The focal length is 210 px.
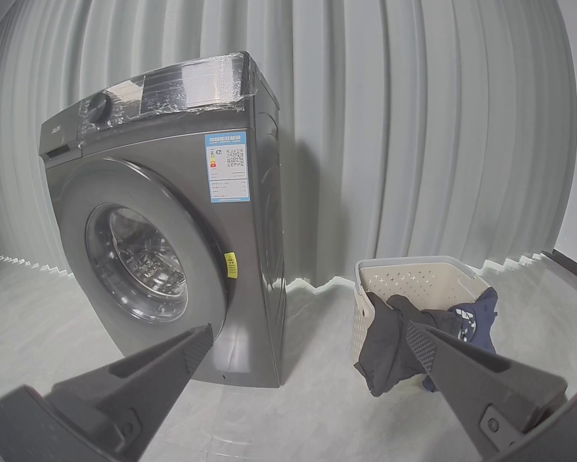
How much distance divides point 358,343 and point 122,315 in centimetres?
66.8

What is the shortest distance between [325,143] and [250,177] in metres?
0.552

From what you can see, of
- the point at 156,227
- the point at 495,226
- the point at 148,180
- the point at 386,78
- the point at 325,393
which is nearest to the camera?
the point at 148,180

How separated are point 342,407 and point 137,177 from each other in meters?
0.752

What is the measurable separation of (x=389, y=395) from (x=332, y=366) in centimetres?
21.4

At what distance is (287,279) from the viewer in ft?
3.387

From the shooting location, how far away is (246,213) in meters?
0.341

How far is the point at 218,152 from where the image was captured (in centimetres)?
30.3

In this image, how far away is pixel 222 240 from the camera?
36.4 cm

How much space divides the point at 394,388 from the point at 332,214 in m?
0.714

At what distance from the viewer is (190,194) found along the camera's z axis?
0.333 metres

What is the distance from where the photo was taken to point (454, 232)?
0.921m

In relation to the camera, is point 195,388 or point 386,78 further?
point 386,78

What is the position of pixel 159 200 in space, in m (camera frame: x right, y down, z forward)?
(-0.203, -0.047, 0.299)

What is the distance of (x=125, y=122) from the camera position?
0.280 meters

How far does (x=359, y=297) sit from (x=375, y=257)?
0.570 m

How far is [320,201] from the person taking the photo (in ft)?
2.779

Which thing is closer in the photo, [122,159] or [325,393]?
[122,159]

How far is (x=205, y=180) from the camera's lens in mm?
322

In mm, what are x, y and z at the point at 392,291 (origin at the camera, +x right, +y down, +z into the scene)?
(353, 213, 648)

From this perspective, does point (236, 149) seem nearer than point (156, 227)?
Yes

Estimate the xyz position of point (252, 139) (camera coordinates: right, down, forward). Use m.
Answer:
(-0.058, -0.142, 0.305)

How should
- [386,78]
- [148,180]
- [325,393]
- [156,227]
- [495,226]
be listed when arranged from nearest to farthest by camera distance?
[148,180] < [156,227] < [325,393] < [386,78] < [495,226]
